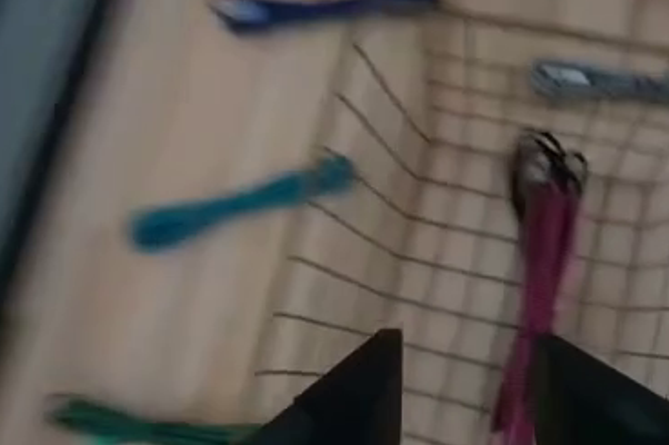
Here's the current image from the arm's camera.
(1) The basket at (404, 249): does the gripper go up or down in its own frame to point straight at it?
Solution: Down.
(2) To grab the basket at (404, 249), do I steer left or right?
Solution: Left.
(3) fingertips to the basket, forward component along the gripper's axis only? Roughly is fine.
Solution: 29cm.
